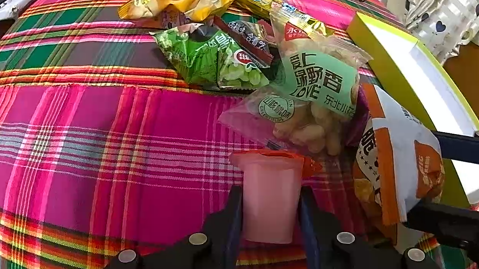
**Question:** Okay, and how long is the green label at x=316, y=75? Reply in plain English.
**Answer:** It's about 4.6 cm long.

